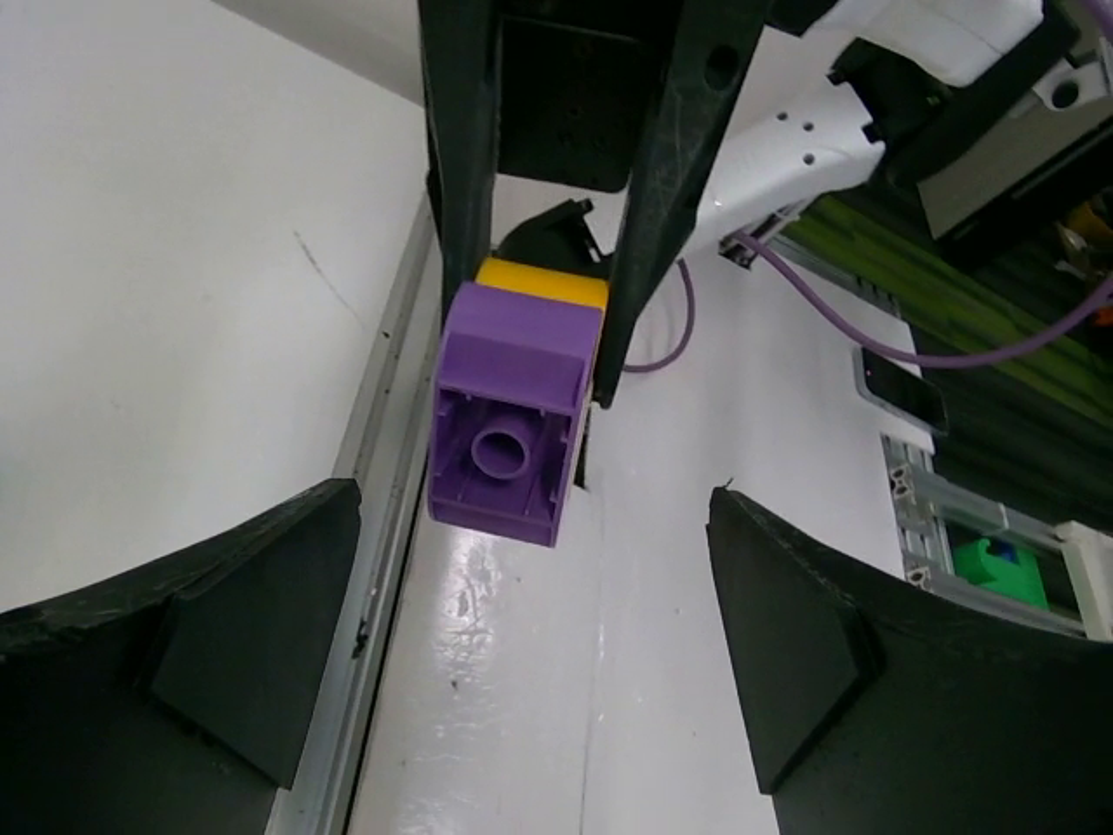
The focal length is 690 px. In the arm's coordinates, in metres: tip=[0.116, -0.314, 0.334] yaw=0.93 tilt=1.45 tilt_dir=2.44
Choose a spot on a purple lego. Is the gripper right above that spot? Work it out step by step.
Purple lego: at (505, 444)
Going straight down, the gripper lands at: (506, 520)
Offset right in the image ≈ -0.004 m
Offset up in the image ≈ 0.014 m
Image right, in the arm's axes = (cos(yaw), sin(yaw)) = (cos(0.93), sin(0.93)) = (0.598, 0.802)
Image up, in the arm's axes = (-sin(yaw), cos(yaw)) = (-0.802, 0.598)
Move = offset right · image right + offset up · image up = -0.004 · (0.598, 0.802) + 0.014 · (-0.802, 0.598) = (-0.014, 0.005) m
Goal = tip + move = (0.116, -0.314) + (-0.014, 0.005) = (0.102, -0.309) m
Distance to move = √((-0.014)² + 0.005²) = 0.015 m
Lined up (within 0.02 m)? 0.015 < 0.02, so yes
